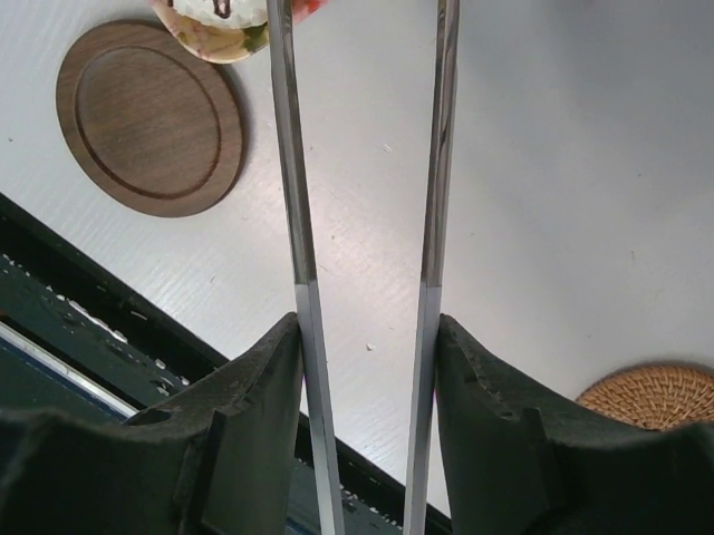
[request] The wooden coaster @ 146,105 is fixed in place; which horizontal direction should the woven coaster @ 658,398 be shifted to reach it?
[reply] left
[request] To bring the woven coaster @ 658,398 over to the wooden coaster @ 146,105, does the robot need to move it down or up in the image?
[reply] up
